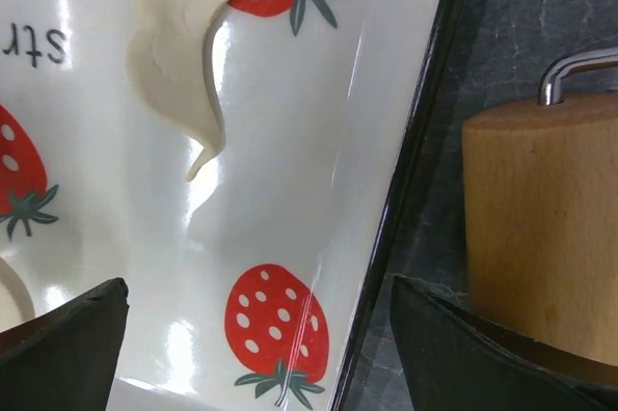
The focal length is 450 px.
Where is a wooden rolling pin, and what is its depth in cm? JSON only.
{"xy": [559, 154], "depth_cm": 9.6}
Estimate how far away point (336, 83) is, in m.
0.136
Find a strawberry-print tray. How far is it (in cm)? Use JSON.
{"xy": [246, 249], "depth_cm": 16.6}
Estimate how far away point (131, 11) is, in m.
0.144
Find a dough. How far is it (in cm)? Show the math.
Location: (177, 8)
Edge pixels: (128, 69), (213, 82)
Apparent size = sqrt((213 - 128)**2 + (82 - 69)**2) = 86 px
Real size ~ 2.6 cm
Distance = focal length * real size / apparent size = 450 * 2.6 / 86 = 13.6 cm
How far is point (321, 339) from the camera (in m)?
0.165
